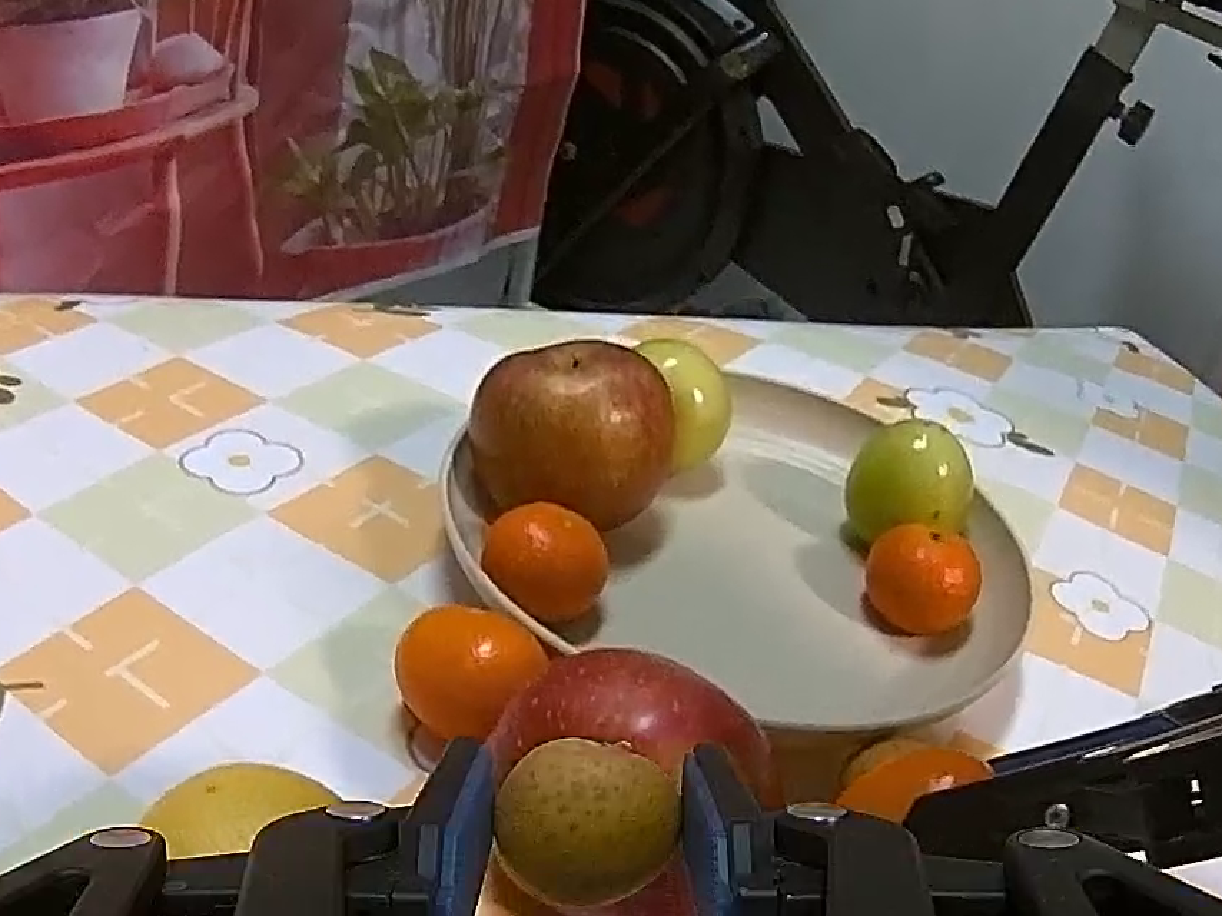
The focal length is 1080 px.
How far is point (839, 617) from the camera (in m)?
0.340
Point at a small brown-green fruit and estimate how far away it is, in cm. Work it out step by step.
Location: (585, 813)
Edges: (586, 740), (586, 906)
Span in the image = 906 - 740 = 166 px
True span ~ 2.5 cm
Depth = focal length * true span / span in the image = 1080 * 2.5 / 166 = 16.3 cm
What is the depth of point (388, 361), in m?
0.449
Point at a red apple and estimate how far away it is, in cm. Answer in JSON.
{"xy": [604, 699], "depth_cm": 21.9}
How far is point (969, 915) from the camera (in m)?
0.095
